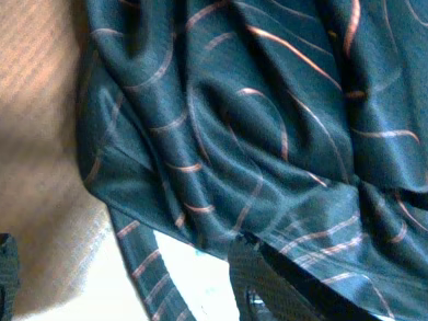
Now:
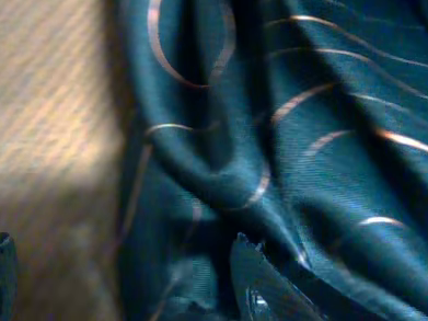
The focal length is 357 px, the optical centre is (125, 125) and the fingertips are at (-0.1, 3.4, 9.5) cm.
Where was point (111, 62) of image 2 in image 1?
out of view
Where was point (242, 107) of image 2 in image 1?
[163, 18]
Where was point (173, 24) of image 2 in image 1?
out of view
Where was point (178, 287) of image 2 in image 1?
[110, 138]
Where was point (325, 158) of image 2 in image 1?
[218, 51]
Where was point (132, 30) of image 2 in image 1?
out of view
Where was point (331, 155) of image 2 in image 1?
[221, 49]
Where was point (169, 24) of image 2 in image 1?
out of view
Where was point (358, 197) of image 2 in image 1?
[236, 77]
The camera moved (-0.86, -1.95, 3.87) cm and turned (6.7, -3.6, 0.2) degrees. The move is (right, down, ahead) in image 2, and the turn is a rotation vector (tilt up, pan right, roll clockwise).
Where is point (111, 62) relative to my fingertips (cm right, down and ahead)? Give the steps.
Same point in image 1: out of view, so can't triangulate
Depth: about 12.6 cm
Right of the camera = (x - centre x) * depth / focal length = (111 - 125) * 12.6 / 357 = -0.5 cm
Down from the camera = (y - centre y) * depth / focal length = (62 - 125) * 12.6 / 357 = -2.2 cm
Offset = (right, down, depth) - fingertips = (-0.5, -2.2, 12.6) - (-0.1, 3.4, 9.5) = (-0.4, -5.6, 3.1) cm
Would closing now pinch that exact spot? no
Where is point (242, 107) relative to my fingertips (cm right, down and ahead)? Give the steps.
Same point in image 1: (163, 18)
Lens distortion: small
Corrected for the turn = (163, 18) rotated by (-6.7, 3.6, -0.2) degrees = (184, 61)
Disparity in x = 184 - 242 = -58 px
Pixels from centre = 184 - 125 = 59 px
Depth = (focal length * move right - pixels from centre * move ahead) / disparity = (357 * (-0.86) - 59 * 3.87) / (-58) = (-307.02 - 228.33) / (-58) = -535.35 / (-58) = 9.2 cm
Right of the camera = (x - centre x) * depth / focal length = (242 - 125) * 9.2 / 357 = 3.0 cm
Down from the camera = (y - centre y) * depth / focal length = (107 - 125) * 9.2 / 357 = -0.5 cm
Offset = (right, down, depth) - fingertips = (3.0, -0.5, 9.2) - (-0.1, 3.4, 9.5) = (3.1, -3.9, -0.3) cm
Would closing now pinch that exact spot? no
